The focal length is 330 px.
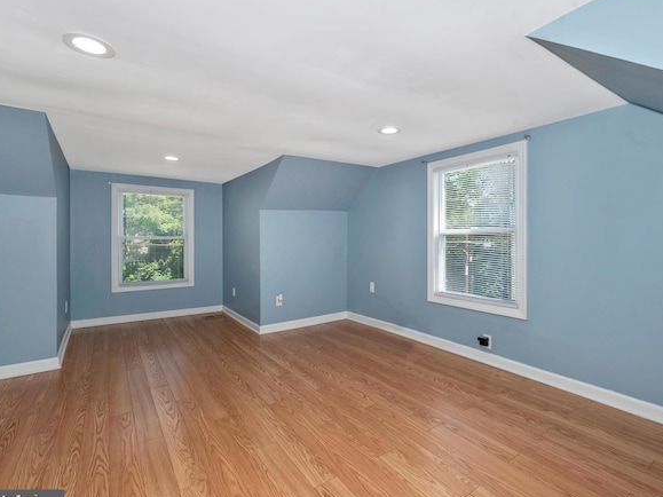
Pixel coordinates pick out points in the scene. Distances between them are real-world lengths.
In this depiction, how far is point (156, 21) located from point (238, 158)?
8.10 feet

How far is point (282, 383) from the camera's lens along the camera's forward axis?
2.85 metres

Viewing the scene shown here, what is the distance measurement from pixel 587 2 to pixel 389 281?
3.32 metres

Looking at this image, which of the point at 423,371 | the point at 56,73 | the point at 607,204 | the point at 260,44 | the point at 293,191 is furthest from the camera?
the point at 293,191

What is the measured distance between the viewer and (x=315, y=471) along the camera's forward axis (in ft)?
5.82

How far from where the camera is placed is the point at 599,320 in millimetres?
2419

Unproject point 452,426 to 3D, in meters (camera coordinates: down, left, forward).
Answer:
(1.16, -0.80, 2.16)

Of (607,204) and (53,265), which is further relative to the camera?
(53,265)

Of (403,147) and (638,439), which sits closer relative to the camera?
(638,439)

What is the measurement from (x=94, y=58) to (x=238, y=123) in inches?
42.1

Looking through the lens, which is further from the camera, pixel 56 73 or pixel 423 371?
pixel 423 371

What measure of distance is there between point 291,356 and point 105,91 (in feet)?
8.82

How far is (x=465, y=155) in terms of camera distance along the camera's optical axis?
3.27 meters

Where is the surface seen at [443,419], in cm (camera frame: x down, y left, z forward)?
(116, -76, 224)

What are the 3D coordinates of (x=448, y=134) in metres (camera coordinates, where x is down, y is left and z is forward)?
(-1.03, -1.06, 2.94)

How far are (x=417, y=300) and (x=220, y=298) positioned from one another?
3314mm

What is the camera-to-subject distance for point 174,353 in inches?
141

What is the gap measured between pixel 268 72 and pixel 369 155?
207 centimetres

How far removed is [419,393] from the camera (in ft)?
8.62

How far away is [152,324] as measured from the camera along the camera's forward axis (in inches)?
186

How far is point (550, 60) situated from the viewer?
1650 millimetres

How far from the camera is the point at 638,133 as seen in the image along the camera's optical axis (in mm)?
2200

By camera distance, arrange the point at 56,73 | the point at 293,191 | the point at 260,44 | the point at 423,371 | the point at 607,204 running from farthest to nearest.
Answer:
1. the point at 293,191
2. the point at 423,371
3. the point at 607,204
4. the point at 56,73
5. the point at 260,44
